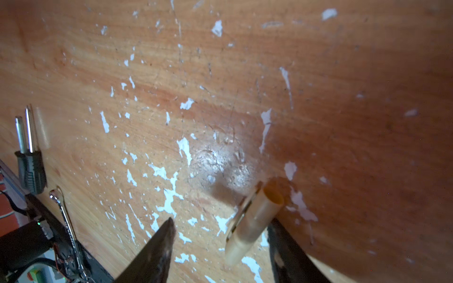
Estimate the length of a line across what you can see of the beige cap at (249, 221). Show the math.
Actual span ≈ 2.1 cm
Opposite edges: (237, 212), (262, 232)
Apparent span = √((262 - 237)² + (232 - 212)²) = 32 px
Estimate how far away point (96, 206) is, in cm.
20.6
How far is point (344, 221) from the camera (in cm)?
7.8
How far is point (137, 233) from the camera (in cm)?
17.3
